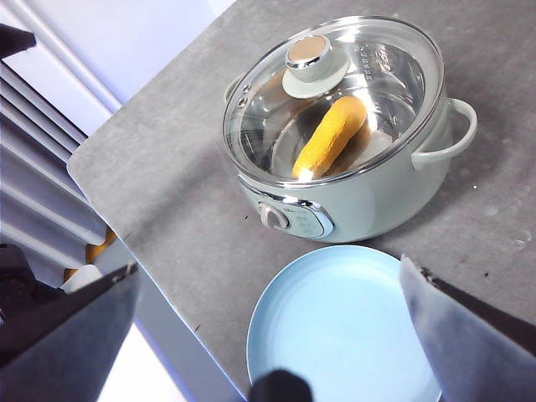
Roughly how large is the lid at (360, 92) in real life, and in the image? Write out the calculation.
True span ≈ 24.0 cm
Opposite edges: (223, 132), (442, 69)
Span in pixels = √((442 − 223)² + (132 − 69)²) = 228 px
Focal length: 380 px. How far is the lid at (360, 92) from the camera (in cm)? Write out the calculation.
Depth = focal length × true span ÷ span in pixels = 380 × 24.0 ÷ 228 = 40.0 cm
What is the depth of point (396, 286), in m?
0.396
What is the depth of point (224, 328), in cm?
45.3
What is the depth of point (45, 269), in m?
1.468
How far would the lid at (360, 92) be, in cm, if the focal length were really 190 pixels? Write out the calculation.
Depth = focal length × true span ÷ span in pixels = 190 × 24.0 ÷ 228 = 20.0 cm
